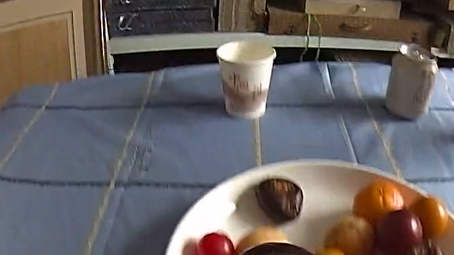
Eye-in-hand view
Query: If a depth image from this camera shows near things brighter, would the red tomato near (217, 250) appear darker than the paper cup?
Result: No
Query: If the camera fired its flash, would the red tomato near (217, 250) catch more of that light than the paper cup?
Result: Yes
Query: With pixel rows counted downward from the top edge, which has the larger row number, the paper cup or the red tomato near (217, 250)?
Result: The red tomato
